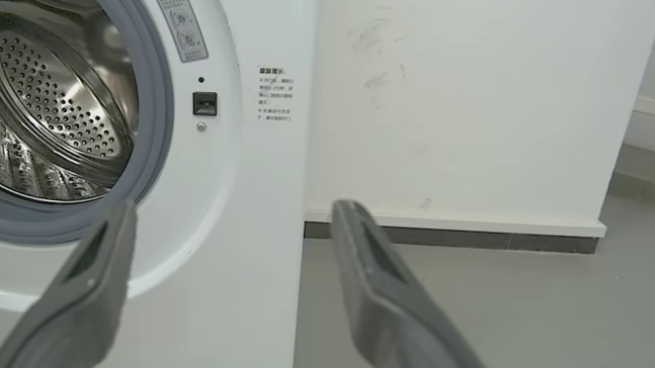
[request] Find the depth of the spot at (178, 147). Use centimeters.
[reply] 47.0 cm.
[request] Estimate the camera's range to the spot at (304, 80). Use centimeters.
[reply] 42.9 cm.
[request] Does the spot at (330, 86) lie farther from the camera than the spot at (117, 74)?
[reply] Yes.
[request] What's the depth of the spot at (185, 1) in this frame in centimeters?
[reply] 41.3 cm.
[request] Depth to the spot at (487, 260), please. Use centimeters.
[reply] 117.2 cm.
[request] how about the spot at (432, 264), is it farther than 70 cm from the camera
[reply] Yes.
